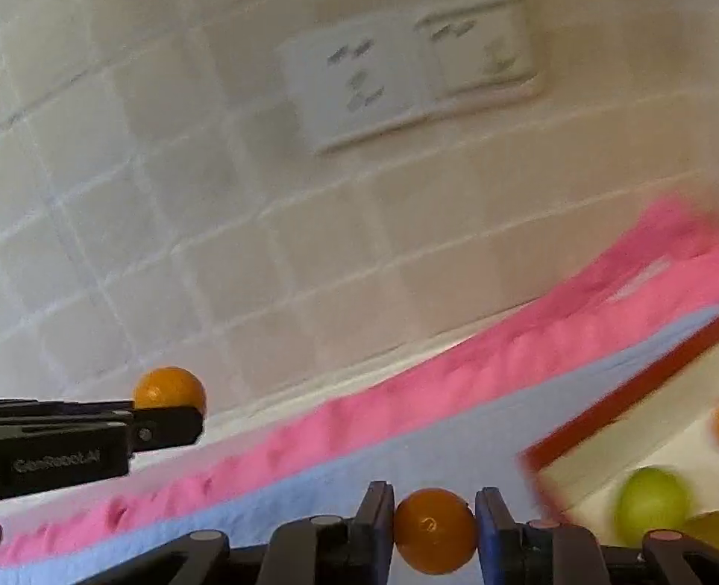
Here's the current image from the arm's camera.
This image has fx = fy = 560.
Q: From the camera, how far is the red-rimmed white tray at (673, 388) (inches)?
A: Around 11.4 inches
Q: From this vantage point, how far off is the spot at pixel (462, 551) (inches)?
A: Around 4.4 inches
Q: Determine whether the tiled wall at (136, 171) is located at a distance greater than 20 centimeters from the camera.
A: Yes
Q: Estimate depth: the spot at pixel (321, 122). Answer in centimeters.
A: Around 38.6 centimeters
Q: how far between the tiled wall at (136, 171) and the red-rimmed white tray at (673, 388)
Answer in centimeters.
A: Around 39.3 centimeters
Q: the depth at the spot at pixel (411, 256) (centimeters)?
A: Around 43.6 centimeters
